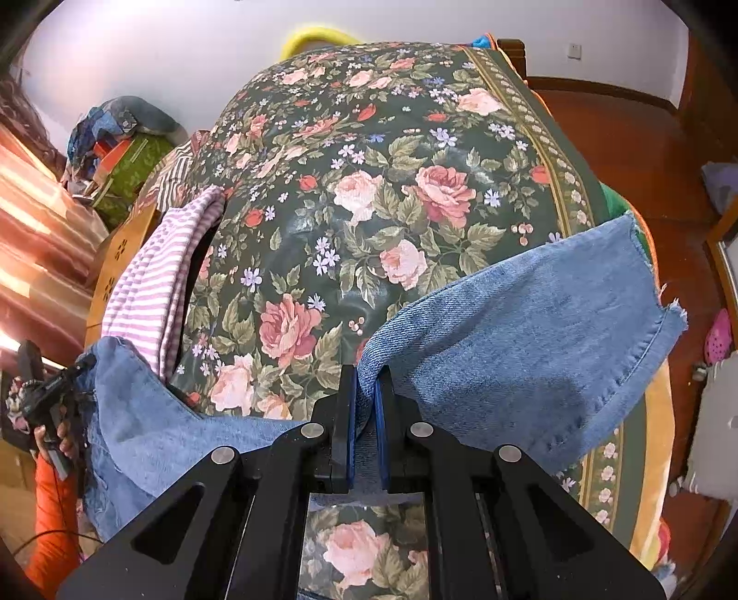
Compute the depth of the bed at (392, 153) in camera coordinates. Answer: ~9.0in.
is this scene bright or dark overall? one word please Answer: bright
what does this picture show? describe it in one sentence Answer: a black gripper pinches a piece of blue denim over a bed with a dark floral cover, while a person's hand and another black device are visible at the left edge.
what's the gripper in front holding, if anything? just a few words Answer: a piece of blue denim
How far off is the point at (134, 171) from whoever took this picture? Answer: ~40.9in.
